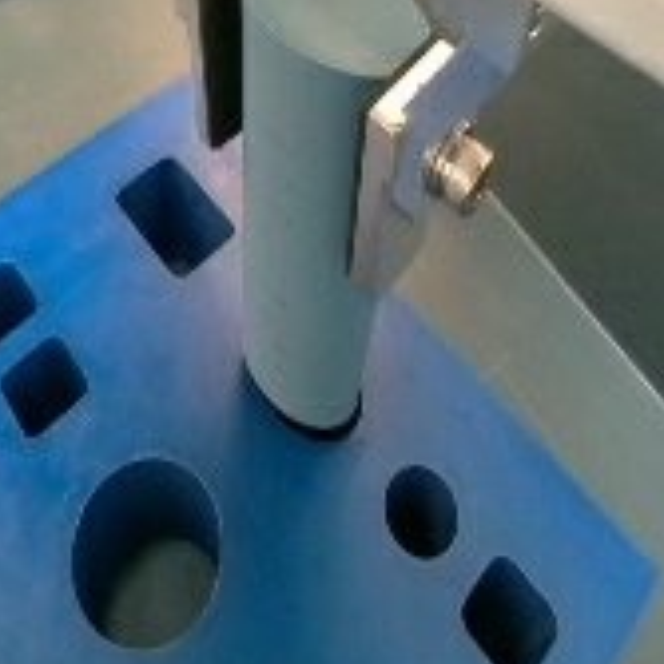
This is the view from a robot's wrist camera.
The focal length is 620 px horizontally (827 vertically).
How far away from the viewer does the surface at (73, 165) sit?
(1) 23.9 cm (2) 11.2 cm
1
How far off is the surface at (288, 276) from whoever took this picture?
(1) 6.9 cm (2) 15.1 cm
2
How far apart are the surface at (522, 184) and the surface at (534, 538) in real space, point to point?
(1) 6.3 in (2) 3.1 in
1
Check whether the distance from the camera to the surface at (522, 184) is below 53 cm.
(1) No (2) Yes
2
